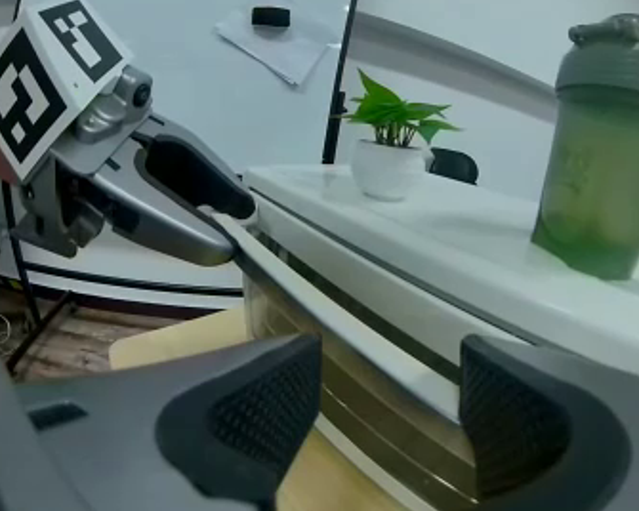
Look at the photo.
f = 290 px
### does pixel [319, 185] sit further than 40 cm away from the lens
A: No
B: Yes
A

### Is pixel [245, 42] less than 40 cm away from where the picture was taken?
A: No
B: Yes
A

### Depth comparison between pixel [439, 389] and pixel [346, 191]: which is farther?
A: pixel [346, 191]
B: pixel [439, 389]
A

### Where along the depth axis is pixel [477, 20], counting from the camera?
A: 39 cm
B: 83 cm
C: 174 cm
B

